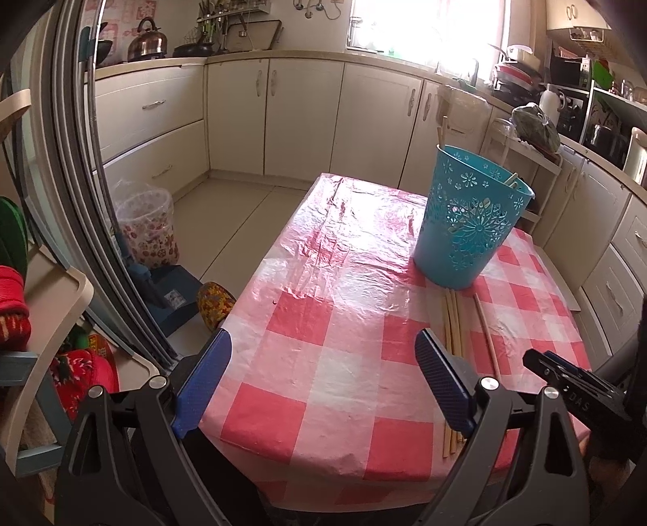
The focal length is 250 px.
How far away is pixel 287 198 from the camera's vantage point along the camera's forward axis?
130.6 centimetres

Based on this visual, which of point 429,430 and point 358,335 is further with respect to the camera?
point 358,335

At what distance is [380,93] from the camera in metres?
0.935

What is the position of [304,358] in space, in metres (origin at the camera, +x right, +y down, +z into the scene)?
(-0.015, 0.083, 0.204)

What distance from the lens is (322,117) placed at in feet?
3.500

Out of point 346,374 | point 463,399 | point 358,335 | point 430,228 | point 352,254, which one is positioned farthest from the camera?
point 352,254

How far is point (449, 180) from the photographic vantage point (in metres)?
0.232

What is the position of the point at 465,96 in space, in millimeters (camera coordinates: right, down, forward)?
(595, -687, 728)

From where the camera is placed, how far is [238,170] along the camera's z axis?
4.408 feet

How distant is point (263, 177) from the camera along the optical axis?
1.351 meters

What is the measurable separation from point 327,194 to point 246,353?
0.316 meters

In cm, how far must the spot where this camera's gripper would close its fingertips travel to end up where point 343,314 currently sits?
12.0

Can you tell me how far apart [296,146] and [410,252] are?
1.068 meters

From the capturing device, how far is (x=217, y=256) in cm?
92.6

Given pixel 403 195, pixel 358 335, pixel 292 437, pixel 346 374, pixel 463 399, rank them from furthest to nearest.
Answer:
pixel 403 195, pixel 358 335, pixel 346 374, pixel 292 437, pixel 463 399

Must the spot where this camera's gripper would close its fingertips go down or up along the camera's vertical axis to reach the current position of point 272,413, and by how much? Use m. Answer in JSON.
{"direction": "down", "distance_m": 0.080}

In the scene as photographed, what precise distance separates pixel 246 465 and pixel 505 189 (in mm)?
332

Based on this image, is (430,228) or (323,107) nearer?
(430,228)

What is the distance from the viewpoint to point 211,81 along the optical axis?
38.70 inches

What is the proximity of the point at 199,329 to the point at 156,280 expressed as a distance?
272 millimetres

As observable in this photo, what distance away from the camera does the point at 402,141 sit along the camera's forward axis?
41.85 inches

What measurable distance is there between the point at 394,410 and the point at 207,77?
5.056ft

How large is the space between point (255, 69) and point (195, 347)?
1.247 meters

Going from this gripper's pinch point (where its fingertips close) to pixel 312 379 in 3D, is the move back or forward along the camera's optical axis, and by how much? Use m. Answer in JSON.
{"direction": "forward", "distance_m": 0.059}

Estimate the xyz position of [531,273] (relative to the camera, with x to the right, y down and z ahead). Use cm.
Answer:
(39.6, 2.1, 34.5)

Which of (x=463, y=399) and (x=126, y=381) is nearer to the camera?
(x=463, y=399)

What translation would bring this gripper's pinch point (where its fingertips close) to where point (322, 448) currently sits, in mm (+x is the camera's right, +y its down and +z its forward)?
(1, 100, 14)
